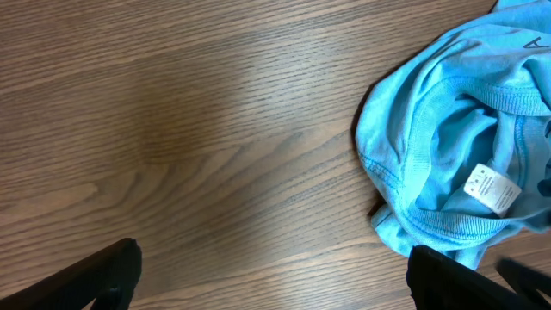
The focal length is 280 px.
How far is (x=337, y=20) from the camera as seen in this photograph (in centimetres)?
23.4

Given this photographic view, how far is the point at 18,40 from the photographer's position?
0.21m

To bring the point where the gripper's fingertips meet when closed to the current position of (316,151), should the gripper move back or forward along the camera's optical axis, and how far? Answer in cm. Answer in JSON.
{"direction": "forward", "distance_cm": 16.0}

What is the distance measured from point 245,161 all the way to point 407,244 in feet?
0.57

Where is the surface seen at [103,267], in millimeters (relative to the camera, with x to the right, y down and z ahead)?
(-47, 30, 75)

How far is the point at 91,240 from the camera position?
0.25 m

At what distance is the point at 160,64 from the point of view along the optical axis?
22.7 cm

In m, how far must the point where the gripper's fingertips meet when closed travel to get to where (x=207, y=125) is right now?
0.17

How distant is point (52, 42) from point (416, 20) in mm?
298

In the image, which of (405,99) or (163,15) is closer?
(163,15)

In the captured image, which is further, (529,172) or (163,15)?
(529,172)

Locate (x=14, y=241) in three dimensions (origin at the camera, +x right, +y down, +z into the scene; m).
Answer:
(-0.231, 0.076, 0.245)

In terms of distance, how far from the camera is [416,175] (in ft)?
0.82

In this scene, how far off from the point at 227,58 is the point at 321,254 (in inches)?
8.00

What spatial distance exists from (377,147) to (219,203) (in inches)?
5.94

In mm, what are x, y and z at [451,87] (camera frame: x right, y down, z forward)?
(156, -61, 247)

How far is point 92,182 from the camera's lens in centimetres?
24.1

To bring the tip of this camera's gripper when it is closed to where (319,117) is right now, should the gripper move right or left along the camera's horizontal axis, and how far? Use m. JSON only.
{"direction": "right", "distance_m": 0.040}

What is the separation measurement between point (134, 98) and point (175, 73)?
4.0 centimetres

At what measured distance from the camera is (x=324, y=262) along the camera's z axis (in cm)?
28.0

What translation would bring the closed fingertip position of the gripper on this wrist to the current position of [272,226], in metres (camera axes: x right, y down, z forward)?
(-0.003, 0.033, 0.171)

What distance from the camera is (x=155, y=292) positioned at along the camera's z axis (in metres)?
0.27

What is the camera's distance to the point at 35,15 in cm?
21.1

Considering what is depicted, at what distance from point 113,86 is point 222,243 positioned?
0.546ft
